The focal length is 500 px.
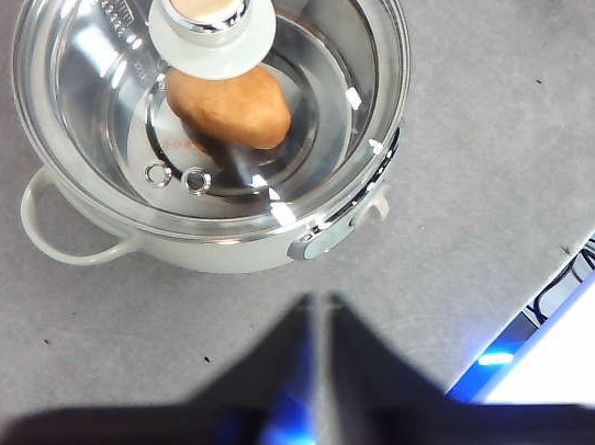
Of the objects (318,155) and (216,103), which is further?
(318,155)

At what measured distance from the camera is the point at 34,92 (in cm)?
30.8

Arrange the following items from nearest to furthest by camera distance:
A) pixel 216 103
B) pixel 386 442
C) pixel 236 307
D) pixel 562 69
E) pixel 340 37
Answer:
1. pixel 386 442
2. pixel 216 103
3. pixel 340 37
4. pixel 236 307
5. pixel 562 69

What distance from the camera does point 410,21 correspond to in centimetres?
47.5

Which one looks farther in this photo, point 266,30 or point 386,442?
point 266,30

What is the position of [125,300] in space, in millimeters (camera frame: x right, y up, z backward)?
(-140, -64, -418)

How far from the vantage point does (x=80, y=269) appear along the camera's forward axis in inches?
16.63

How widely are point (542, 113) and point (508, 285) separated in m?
0.168

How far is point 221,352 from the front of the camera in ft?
1.345

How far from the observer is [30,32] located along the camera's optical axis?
12.30 inches

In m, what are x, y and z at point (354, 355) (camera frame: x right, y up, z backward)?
(0.011, -0.025, -0.095)

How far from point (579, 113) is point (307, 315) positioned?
17.78 inches

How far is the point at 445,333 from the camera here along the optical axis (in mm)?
415

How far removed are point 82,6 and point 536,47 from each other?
40.0cm

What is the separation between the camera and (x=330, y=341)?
103 mm

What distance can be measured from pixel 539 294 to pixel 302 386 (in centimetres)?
38.2

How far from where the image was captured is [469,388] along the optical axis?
0.407 m

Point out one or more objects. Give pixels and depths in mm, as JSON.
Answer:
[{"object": "knob", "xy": [210, 3], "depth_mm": 253}, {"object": "pot", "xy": [323, 234], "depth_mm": 322}, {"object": "orange-brown potato", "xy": [229, 107], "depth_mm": 343}]
